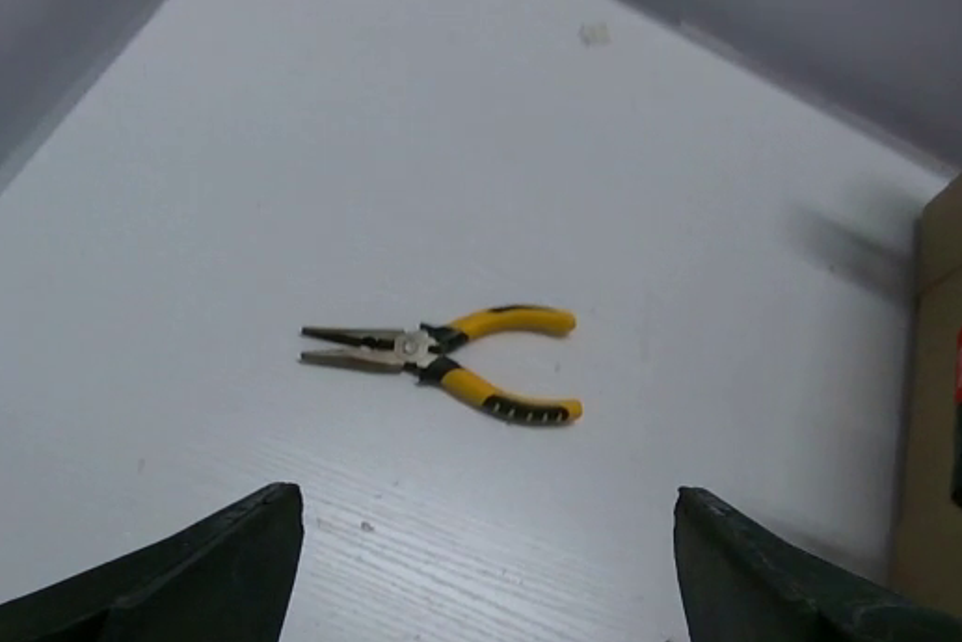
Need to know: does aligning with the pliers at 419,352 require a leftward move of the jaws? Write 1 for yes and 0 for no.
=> 1
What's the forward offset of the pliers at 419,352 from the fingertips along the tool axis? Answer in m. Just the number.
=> 0.212
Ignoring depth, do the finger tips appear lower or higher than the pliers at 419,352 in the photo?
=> lower
